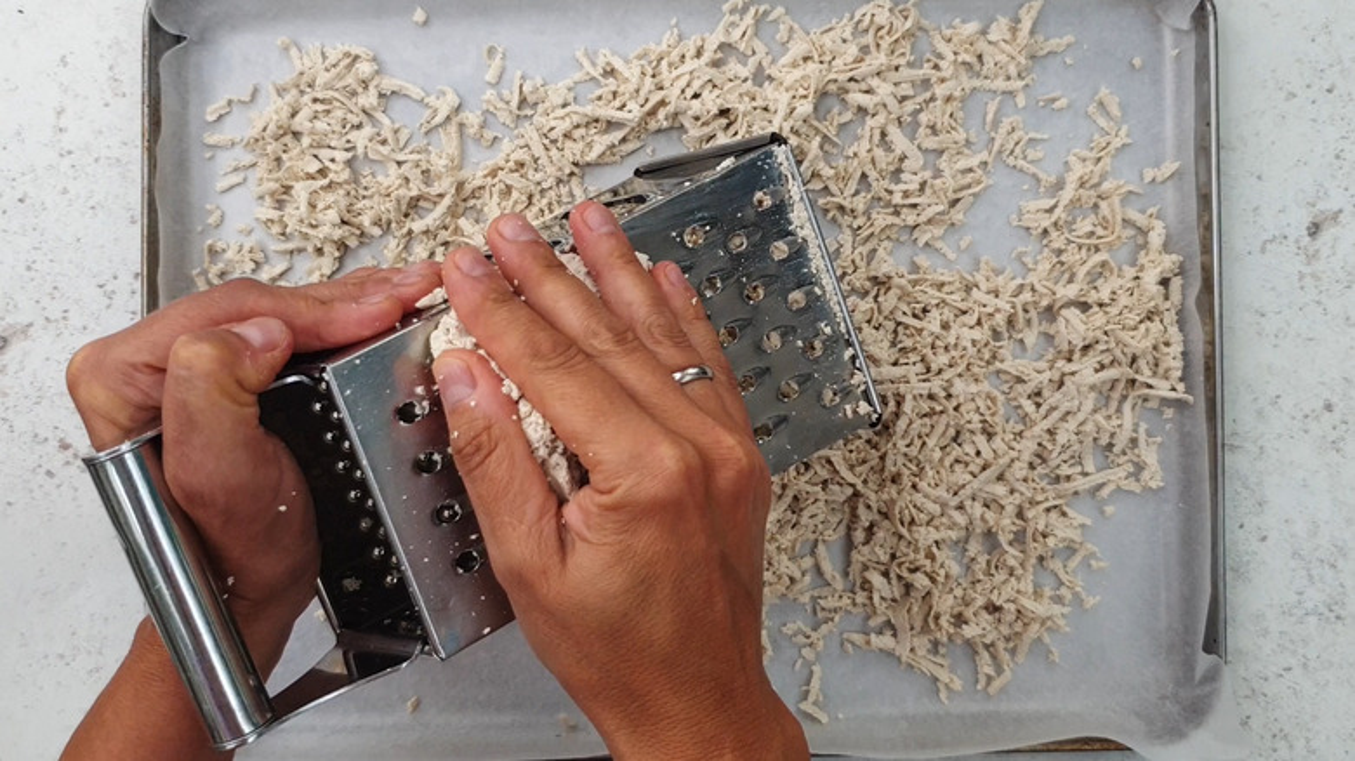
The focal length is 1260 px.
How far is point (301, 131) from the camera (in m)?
0.533
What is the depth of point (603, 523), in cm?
34.0
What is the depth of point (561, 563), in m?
0.346
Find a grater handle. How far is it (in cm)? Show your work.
Location: (183, 591)
Opposite edges: (117, 449), (249, 741)
Size in the image = sqrt((249 - 117)^2 + (741 - 449)^2) = 320 px
Physical size ≈ 9.2 cm
Depth = focal length * physical size / size in the image = 1260 * 9.2 / 320 = 36.2 cm
